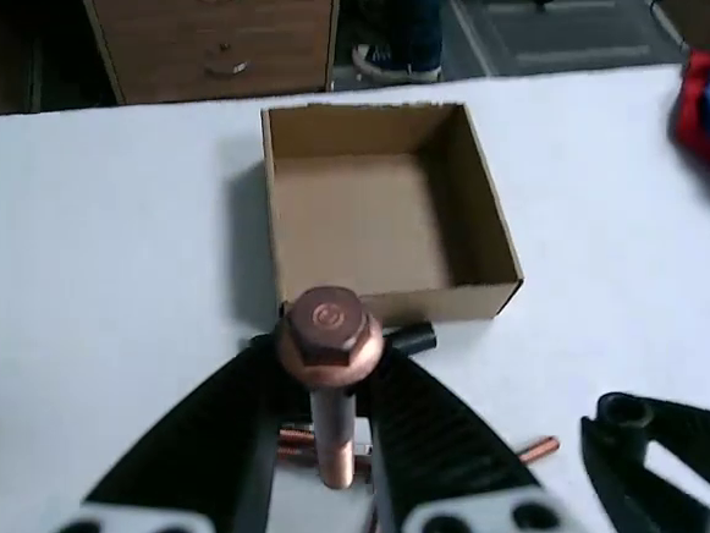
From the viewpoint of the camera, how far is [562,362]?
14.69 inches

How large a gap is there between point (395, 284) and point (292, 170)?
0.12 meters

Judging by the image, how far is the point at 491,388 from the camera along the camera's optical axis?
35.9cm

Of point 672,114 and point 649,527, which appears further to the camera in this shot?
point 672,114

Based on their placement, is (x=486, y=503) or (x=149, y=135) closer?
(x=486, y=503)

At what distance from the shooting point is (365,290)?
0.38 metres

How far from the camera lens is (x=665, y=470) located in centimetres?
34.4

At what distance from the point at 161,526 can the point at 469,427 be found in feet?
0.17

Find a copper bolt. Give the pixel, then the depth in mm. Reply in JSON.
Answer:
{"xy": [330, 329], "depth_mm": 112}

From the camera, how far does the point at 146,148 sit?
42.7 cm

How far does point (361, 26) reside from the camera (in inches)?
64.33

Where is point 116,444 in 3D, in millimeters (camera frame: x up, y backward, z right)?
(-101, -317, -136)

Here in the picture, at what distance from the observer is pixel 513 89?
19.74 inches

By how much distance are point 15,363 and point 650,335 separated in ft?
1.37

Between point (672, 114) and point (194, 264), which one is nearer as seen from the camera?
point (194, 264)

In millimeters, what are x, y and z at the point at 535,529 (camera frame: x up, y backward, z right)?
(-36, -77, 25)

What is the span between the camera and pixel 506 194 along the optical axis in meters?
0.44

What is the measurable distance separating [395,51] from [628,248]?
1222 millimetres
